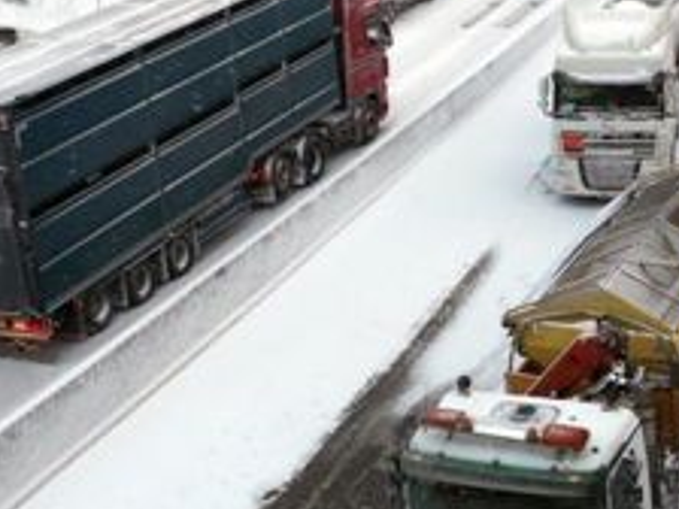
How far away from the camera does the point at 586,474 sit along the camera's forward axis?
37.2 feet

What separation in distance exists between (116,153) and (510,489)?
11.0 metres

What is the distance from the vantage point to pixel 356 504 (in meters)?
16.4

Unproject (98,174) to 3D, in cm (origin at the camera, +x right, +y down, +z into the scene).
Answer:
(-343, -117, 2057)

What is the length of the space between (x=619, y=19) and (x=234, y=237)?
805 cm

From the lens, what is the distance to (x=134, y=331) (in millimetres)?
19633

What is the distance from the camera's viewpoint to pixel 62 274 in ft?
65.4

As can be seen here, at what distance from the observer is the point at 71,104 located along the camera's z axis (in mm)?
19683

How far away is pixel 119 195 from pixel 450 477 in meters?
10.5

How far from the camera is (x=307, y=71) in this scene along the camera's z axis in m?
26.3

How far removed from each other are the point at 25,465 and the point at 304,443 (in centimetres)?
337

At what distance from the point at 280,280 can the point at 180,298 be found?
8.59ft

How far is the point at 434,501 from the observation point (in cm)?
1205

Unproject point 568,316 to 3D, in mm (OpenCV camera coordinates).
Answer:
(2401, 657, 14161)

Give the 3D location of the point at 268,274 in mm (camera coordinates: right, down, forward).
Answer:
(-1115, 317, 22722)

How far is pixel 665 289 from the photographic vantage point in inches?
576

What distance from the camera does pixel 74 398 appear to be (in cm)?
1838

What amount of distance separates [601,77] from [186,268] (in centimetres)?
790
